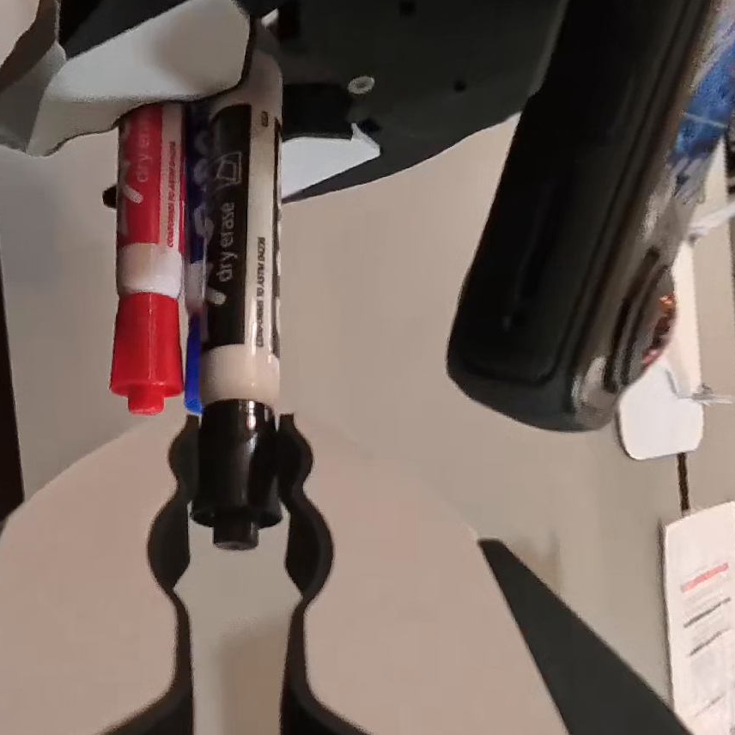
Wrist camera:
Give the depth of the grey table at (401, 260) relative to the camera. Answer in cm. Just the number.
39.3
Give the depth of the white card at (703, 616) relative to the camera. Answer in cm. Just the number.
66.1
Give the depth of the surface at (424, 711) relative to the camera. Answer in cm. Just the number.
7.0
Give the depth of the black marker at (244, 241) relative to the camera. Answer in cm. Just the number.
15.3
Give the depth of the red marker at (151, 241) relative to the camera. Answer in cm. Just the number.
16.9
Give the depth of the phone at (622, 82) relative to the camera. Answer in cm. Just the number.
11.8
